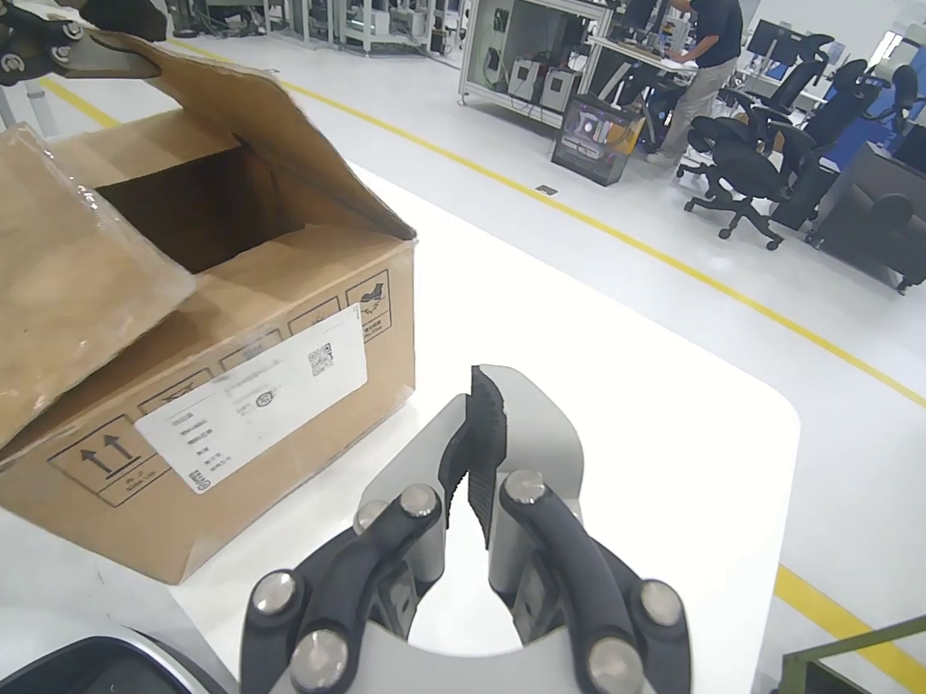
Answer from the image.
**Question:** How long is the white label at (216, 428), measured along its longest visible side? Answer in inches.
**Answer:** about 5.2 in

